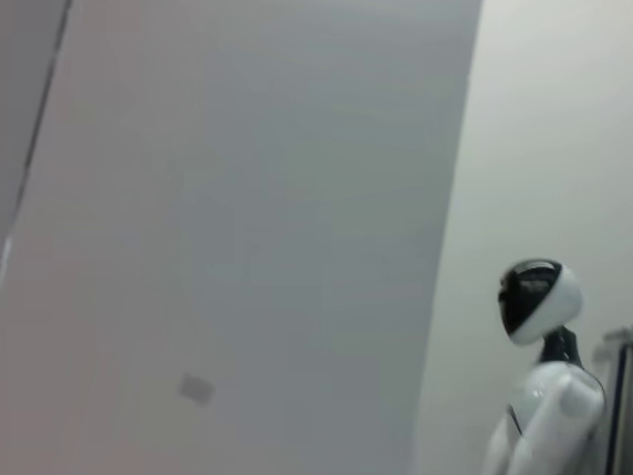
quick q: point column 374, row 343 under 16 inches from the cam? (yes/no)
no
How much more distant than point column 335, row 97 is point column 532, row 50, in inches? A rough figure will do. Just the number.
79
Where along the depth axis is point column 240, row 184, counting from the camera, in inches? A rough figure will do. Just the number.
32
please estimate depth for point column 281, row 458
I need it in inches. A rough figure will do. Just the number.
30
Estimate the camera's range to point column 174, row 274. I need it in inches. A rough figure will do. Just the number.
32
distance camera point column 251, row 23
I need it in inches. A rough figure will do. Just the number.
33
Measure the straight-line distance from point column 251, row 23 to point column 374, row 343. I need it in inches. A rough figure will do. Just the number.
13
